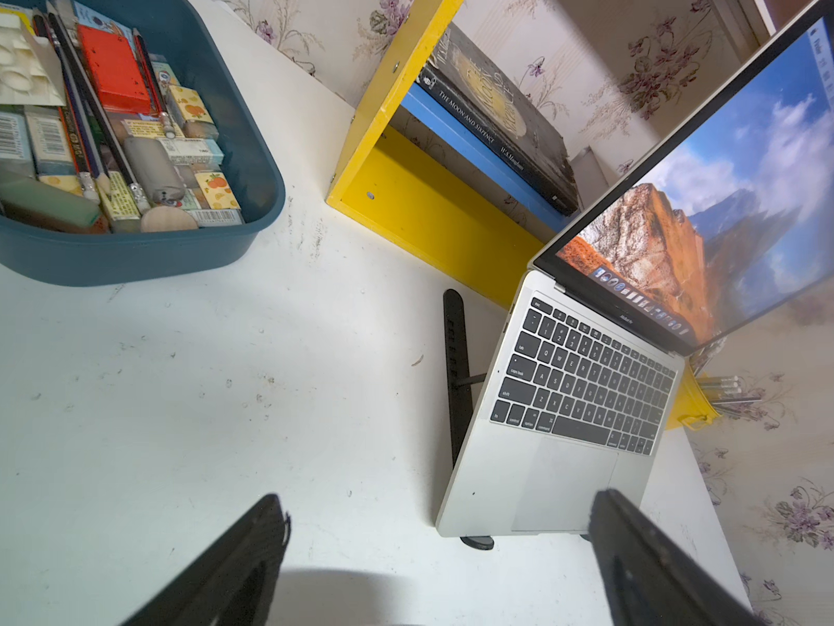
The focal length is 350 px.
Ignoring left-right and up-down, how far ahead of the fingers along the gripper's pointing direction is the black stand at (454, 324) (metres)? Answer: approx. 0.298 meters
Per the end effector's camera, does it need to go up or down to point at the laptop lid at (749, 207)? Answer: up
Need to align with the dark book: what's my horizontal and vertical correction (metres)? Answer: right by 0.021 meters, up by 0.118 meters
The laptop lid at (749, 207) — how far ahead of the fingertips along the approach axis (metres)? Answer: approx. 0.198 meters
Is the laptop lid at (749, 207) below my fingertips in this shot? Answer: no
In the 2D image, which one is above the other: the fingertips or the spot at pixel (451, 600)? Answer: the fingertips
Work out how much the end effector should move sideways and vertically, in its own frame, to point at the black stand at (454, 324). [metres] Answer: right by 0.014 meters, down by 0.113 meters
